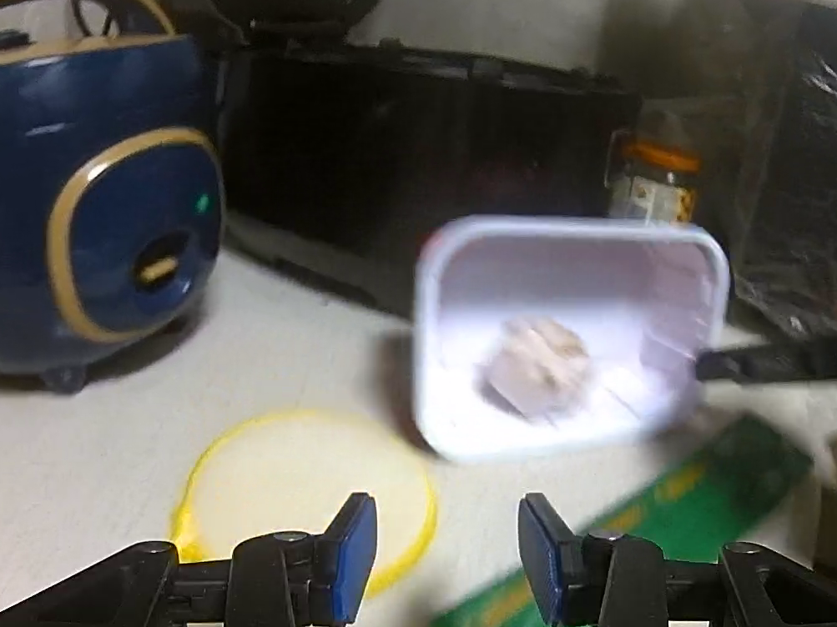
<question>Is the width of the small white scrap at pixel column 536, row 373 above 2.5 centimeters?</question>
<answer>yes</answer>
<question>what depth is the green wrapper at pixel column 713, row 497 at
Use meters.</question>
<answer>about 0.286 meters</answer>
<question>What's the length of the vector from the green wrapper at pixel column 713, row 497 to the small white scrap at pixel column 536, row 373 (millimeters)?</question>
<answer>about 110 millimeters</answer>
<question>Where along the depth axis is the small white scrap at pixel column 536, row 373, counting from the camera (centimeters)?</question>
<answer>about 30.7 centimeters</answer>
